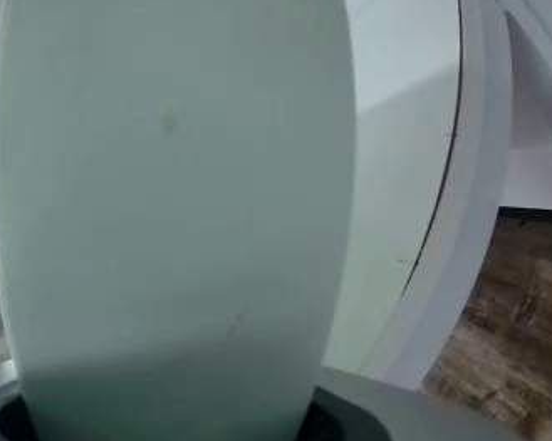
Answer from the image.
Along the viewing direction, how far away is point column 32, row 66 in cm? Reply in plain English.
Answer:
3.4 cm, roughly.
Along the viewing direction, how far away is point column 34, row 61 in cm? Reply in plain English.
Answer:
3.4 cm, roughly.
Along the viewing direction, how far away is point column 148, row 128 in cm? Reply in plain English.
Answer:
4.6 cm, roughly.
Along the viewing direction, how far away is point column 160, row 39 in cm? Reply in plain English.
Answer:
4.5 cm, roughly.
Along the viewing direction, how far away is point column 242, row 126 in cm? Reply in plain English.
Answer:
5.5 cm, roughly.
